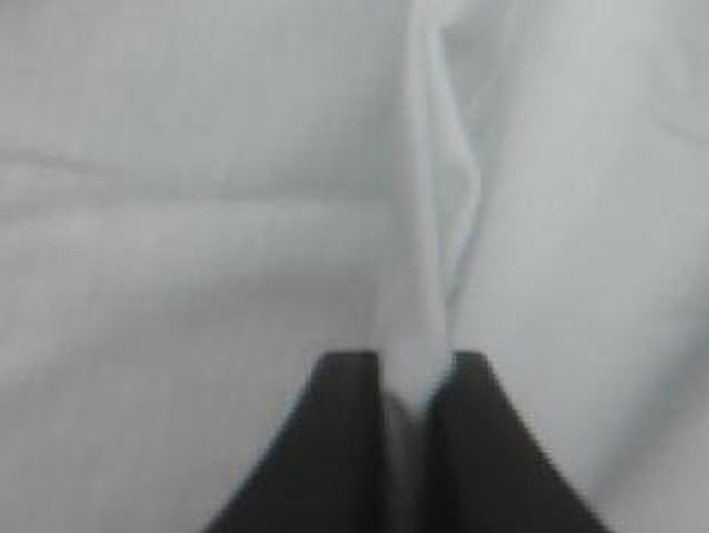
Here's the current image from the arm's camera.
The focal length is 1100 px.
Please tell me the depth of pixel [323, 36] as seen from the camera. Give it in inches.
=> 7.3 in.
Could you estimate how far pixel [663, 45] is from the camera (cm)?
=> 17.7 cm.
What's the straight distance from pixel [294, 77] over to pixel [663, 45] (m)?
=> 0.061 m.
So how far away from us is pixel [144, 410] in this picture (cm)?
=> 18.9 cm.
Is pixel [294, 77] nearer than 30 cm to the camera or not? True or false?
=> True.
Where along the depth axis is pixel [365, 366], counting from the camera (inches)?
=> 4.5 in.
